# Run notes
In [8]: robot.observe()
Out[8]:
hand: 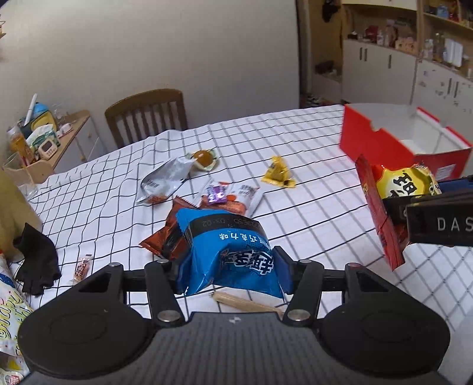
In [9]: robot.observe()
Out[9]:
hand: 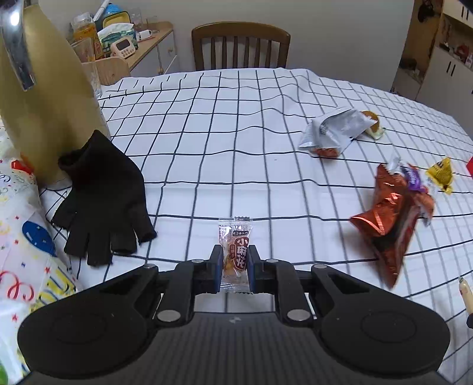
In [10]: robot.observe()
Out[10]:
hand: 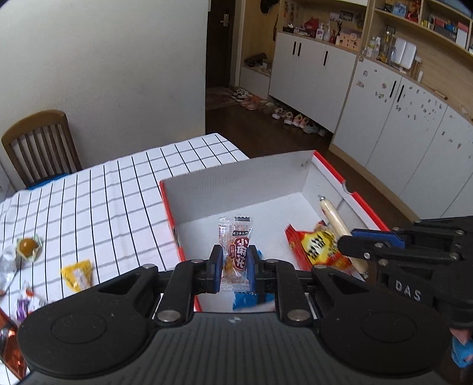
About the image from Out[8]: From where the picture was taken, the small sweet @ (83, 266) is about 276 millimeters away.
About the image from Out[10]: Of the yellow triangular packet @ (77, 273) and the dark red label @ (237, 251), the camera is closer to the dark red label.
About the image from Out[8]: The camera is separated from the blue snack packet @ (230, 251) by 129 millimeters.
